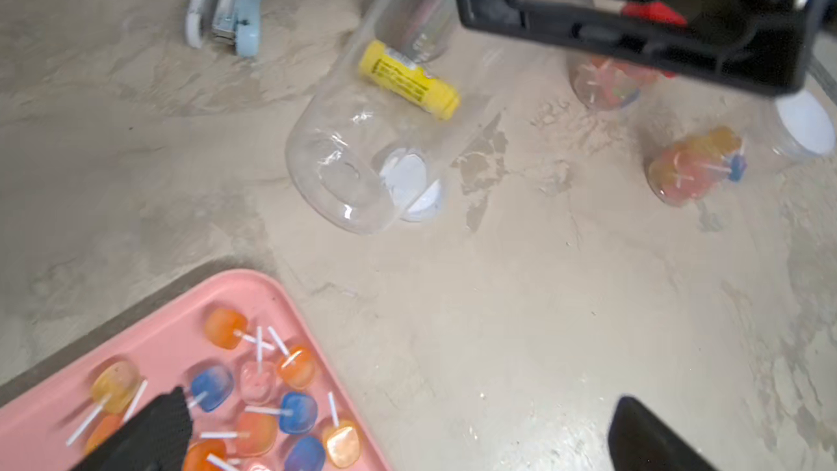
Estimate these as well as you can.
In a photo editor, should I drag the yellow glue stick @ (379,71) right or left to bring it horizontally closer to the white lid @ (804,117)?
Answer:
right
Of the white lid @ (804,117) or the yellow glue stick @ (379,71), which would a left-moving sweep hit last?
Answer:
the yellow glue stick
